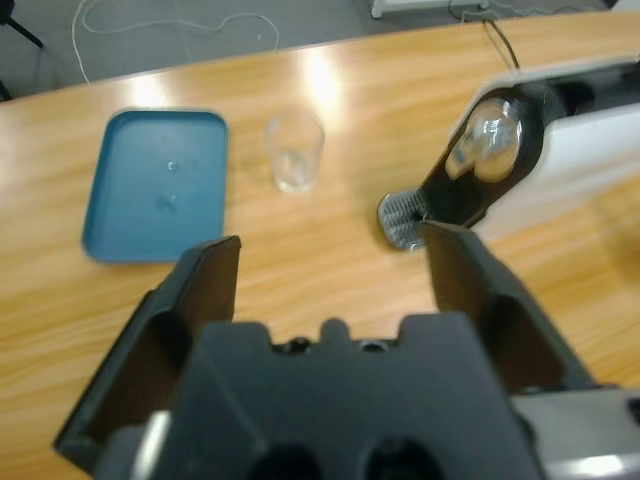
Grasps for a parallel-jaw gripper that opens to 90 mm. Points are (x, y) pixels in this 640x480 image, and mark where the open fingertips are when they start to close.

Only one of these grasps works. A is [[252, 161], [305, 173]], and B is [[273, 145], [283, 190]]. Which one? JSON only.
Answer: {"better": "B", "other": "slips"}

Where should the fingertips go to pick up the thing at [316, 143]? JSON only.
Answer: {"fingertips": [[268, 162], [326, 147]]}

